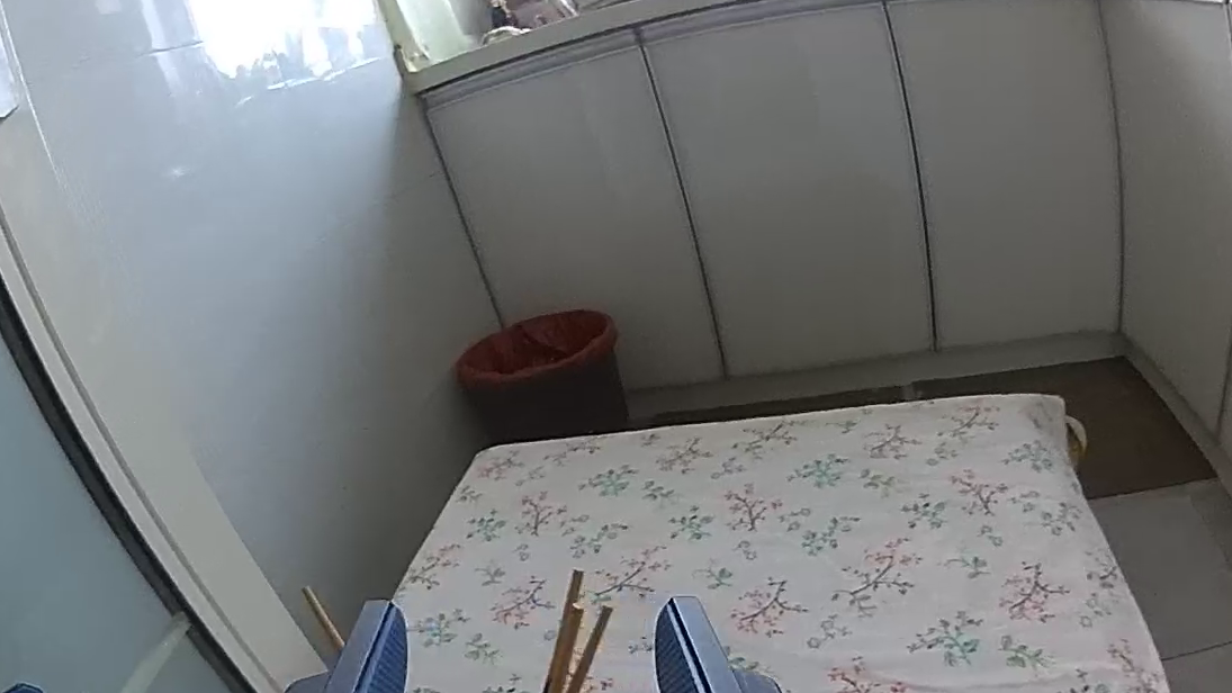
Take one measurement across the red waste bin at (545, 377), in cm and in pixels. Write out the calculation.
Real size ≈ 24.4 cm
Edges: (462, 387), (618, 367)
Size in the image = √((618 - 462)² + (387 - 367)²) = 157 px
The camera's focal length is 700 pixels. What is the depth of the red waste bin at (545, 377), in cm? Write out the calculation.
Depth = focal length × real size / size in the image = 700 × 24.4 / 157 = 108.8 cm
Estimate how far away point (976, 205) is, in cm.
92.7
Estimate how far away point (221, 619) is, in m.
0.489
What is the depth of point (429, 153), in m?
1.118
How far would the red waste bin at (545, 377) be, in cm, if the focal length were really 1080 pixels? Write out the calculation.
Depth = focal length × real size / size in the image = 1080 × 24.4 / 157 = 167.8 cm
